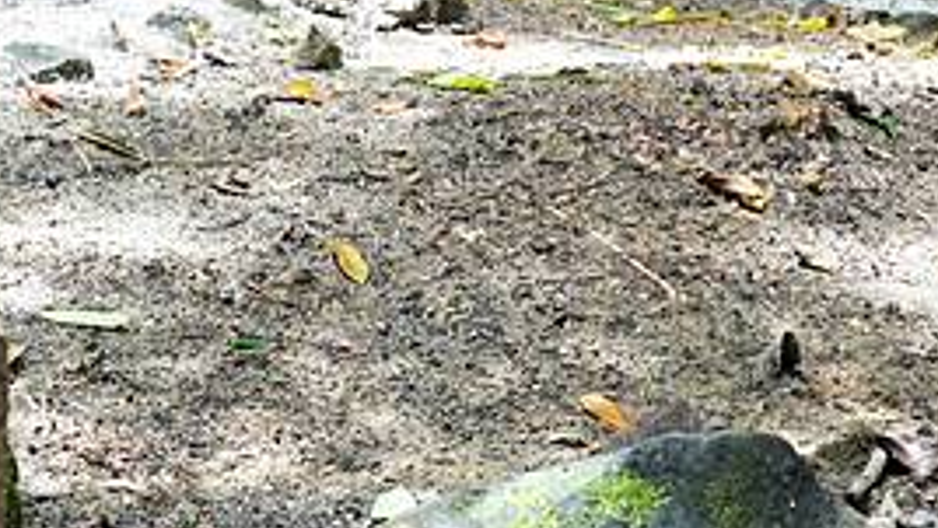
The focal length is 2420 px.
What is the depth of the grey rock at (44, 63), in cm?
492.8
